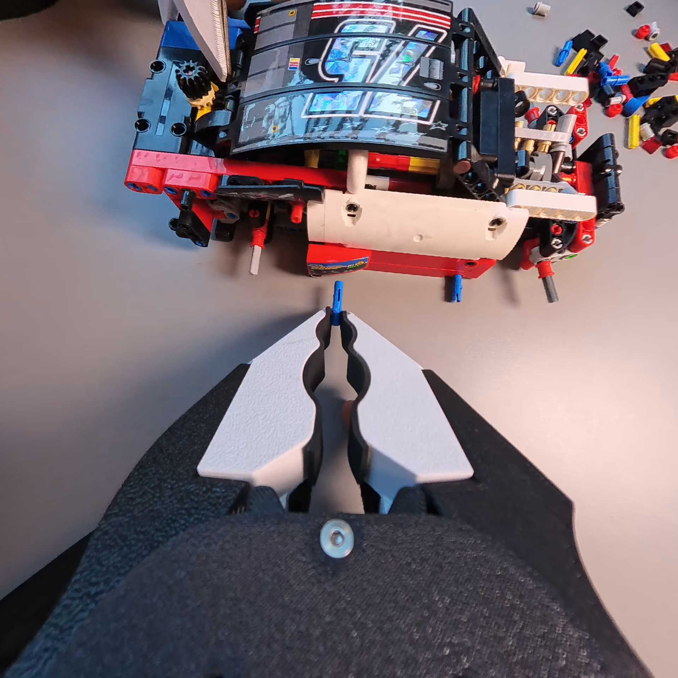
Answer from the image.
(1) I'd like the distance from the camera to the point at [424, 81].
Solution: About 11 centimetres.
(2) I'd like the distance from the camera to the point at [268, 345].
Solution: About 16 centimetres.
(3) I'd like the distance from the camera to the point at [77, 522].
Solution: About 14 centimetres.
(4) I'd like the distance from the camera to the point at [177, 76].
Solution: About 12 centimetres.
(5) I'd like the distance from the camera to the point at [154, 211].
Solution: About 17 centimetres.
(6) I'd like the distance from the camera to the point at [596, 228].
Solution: About 17 centimetres.
